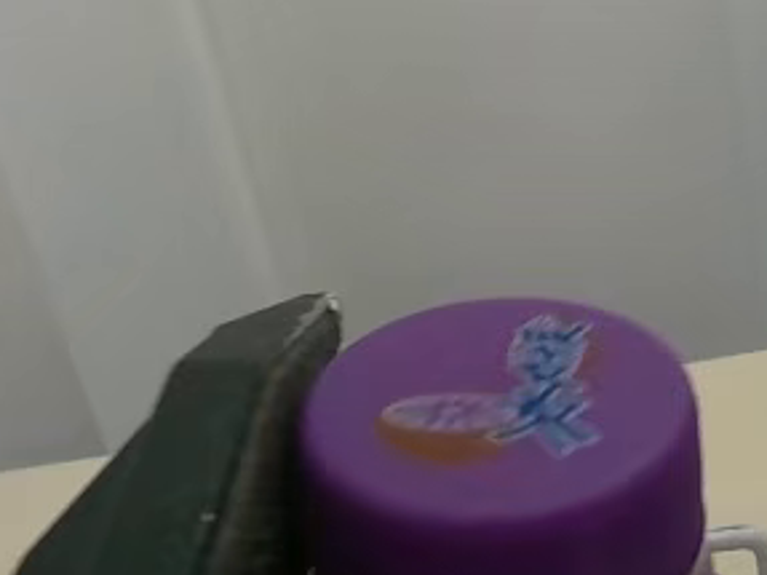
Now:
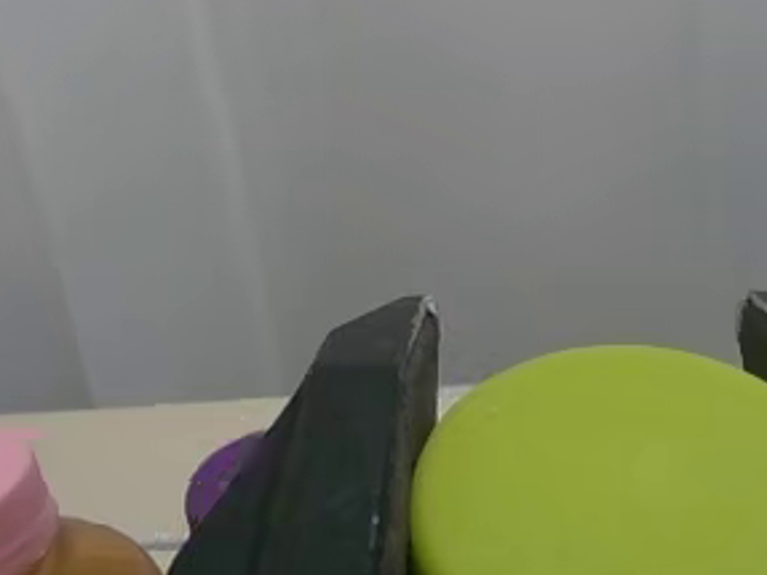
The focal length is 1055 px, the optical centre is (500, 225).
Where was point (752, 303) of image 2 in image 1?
on the gripper
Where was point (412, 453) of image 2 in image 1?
on the gripper
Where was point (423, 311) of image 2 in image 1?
on the gripper
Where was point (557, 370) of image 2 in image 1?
moved
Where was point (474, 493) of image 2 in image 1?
moved
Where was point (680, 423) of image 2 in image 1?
moved
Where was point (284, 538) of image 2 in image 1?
on the gripper
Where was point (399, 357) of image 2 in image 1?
on the gripper
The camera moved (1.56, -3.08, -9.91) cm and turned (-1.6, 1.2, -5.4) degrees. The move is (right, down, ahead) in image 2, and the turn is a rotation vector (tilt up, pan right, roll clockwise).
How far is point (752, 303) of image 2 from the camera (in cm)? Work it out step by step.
Same point in image 1: it moves with the camera, so can't triangulate
Depth by eye ≈ 9.6 cm
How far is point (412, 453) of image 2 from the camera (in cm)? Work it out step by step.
Same point in image 1: it moves with the camera, so can't triangulate
Depth by eye ≈ 7.7 cm
